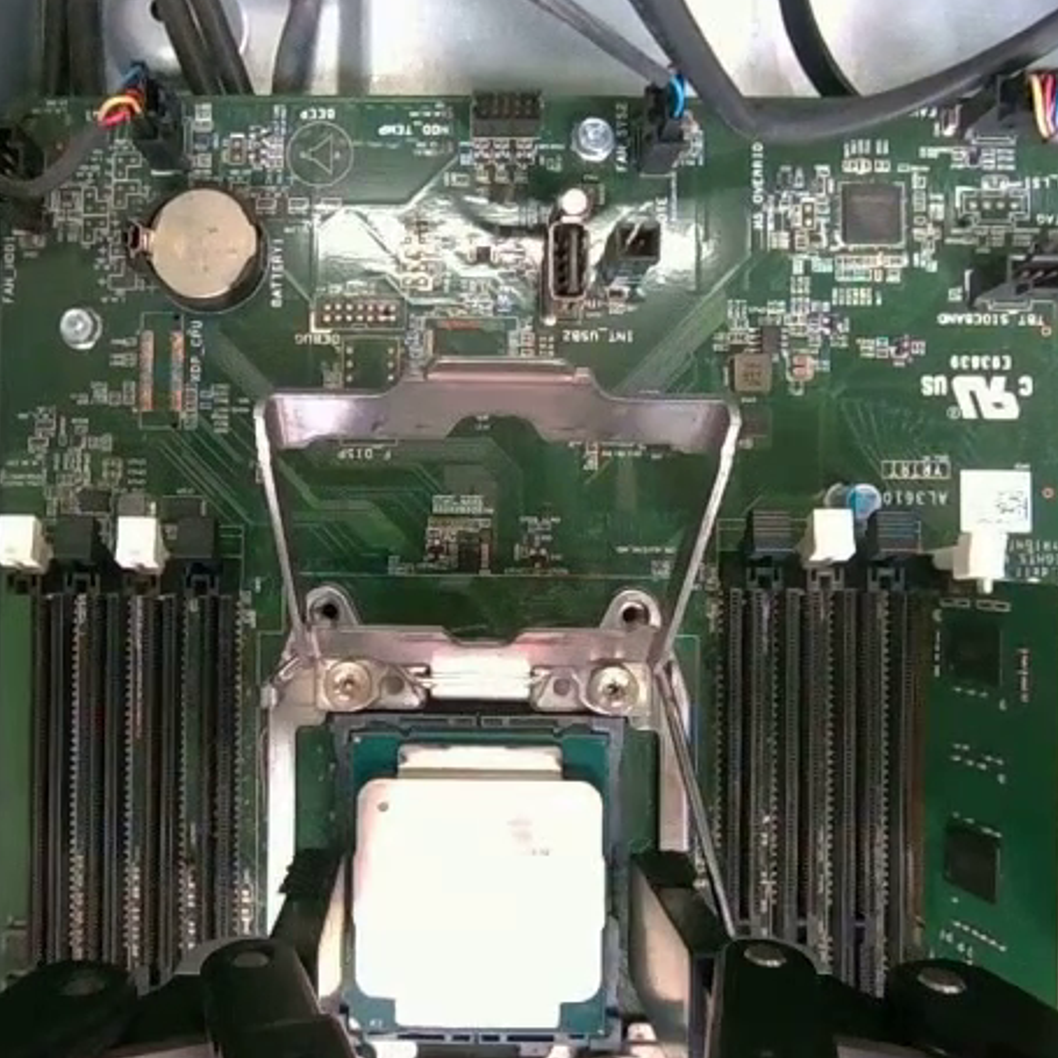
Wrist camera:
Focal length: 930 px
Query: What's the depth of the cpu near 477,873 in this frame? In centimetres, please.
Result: 16 centimetres.
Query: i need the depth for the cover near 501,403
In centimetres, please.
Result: Depth: 17 centimetres.
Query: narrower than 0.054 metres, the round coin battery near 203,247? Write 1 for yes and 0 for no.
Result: 1
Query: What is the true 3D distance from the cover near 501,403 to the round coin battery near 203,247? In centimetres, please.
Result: Looks like 6 centimetres.
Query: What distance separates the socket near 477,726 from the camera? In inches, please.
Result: Close to 6 inches.
